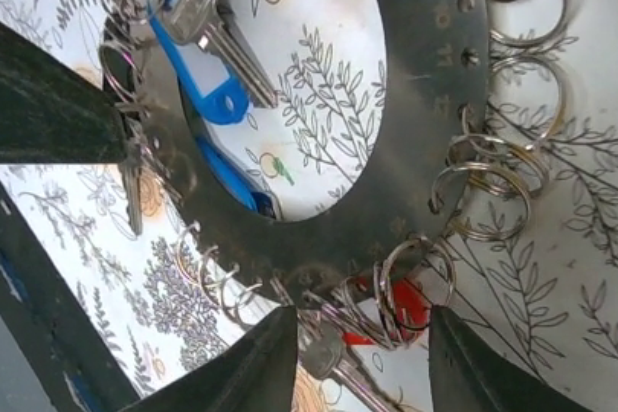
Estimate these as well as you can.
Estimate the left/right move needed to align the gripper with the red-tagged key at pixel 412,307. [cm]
1.4 cm right
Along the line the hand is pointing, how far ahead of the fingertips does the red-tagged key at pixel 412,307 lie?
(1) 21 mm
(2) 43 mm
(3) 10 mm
3
